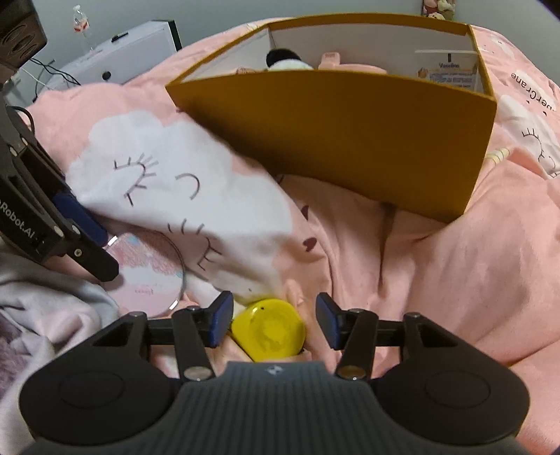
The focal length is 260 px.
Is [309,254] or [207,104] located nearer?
[309,254]

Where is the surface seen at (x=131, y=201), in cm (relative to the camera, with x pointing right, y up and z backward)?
(-10.9, 2.6, -17.7)

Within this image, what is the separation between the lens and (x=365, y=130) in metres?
0.161

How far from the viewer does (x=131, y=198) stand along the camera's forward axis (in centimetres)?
17.8

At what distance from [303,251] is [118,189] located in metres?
0.156

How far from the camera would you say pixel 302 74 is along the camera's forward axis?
147 millimetres

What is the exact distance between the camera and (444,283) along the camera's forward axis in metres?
0.156

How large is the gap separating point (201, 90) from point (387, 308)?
0.252 m

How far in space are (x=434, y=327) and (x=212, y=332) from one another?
82mm

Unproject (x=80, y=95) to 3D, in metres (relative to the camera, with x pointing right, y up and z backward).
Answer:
(-0.220, 0.158, -0.202)

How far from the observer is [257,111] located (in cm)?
20.2

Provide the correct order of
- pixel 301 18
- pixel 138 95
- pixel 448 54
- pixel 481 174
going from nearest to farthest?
pixel 448 54, pixel 481 174, pixel 138 95, pixel 301 18

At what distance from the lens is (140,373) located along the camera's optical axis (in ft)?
0.162

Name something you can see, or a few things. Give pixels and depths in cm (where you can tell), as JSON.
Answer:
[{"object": "white package", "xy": [452, 72], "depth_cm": 13.8}, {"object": "pink bedspread", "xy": [529, 93]}, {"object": "orange box", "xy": [350, 130], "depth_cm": 16.8}]

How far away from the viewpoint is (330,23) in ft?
0.869

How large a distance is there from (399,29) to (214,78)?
244 millimetres

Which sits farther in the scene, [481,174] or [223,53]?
[223,53]

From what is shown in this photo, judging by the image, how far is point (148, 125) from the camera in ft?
0.716
